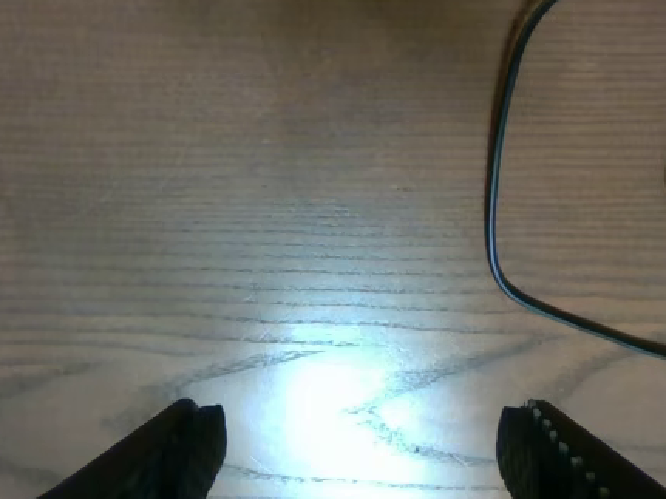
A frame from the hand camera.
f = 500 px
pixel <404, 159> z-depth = 22.0 centimeters
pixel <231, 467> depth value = 25.5 centimeters
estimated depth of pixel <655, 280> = 23.7 centimeters
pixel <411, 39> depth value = 20.9 centimeters
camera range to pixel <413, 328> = 24.0 centimeters
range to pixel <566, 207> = 22.7 centimeters
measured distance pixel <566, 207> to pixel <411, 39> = 10.4 centimeters
